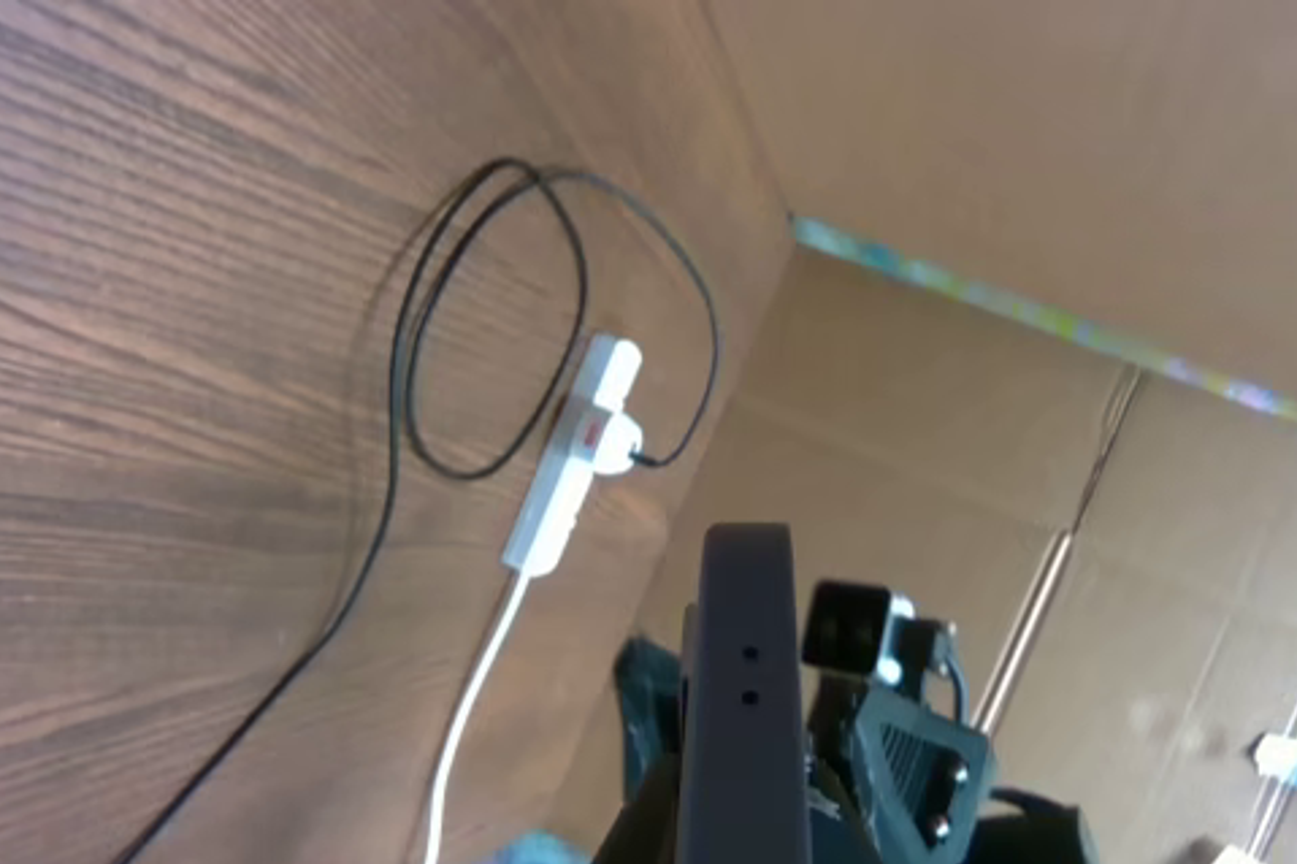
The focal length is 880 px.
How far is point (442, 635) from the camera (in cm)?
67.8
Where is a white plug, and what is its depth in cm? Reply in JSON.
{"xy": [594, 445], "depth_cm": 68.9}
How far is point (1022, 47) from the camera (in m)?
0.565
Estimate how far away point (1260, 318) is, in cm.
77.9
